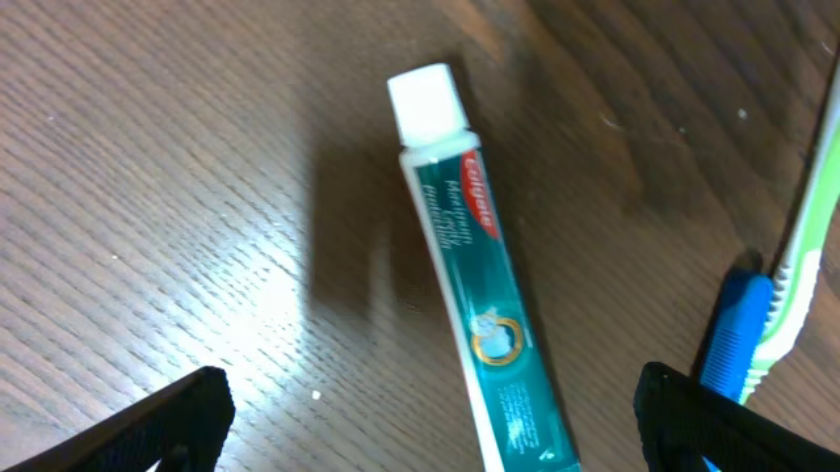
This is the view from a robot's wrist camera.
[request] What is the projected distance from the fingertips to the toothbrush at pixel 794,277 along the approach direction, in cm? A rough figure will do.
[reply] about 4 cm
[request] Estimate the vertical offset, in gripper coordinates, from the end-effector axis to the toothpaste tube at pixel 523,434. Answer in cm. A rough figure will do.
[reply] down 4 cm
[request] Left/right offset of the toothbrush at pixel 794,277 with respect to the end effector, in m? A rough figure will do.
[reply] right 0.12 m
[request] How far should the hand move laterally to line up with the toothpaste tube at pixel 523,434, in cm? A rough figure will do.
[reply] right 3 cm
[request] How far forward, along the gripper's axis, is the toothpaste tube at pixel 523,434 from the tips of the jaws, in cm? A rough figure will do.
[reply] about 2 cm
